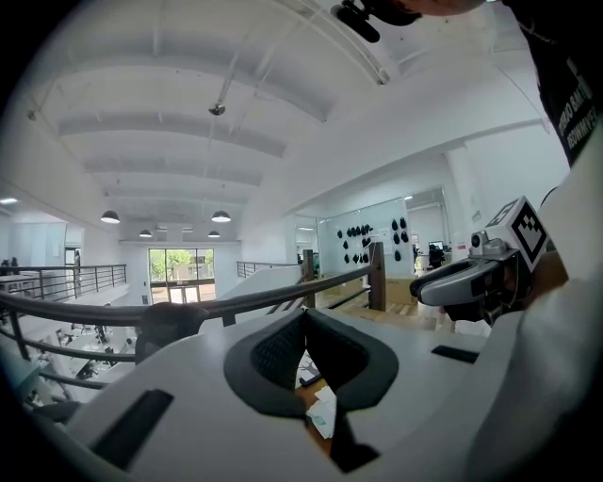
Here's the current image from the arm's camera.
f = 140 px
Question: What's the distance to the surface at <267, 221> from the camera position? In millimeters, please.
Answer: 4199 millimeters.

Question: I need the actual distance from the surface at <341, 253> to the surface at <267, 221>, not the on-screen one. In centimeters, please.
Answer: 246.5 centimeters.

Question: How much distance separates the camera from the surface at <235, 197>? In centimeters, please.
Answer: 494.0 centimeters.

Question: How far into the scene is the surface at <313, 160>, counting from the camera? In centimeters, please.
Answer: 241.9 centimeters.

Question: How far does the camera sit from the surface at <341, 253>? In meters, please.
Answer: 4.258 meters.

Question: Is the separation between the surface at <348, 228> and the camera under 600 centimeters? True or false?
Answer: True.

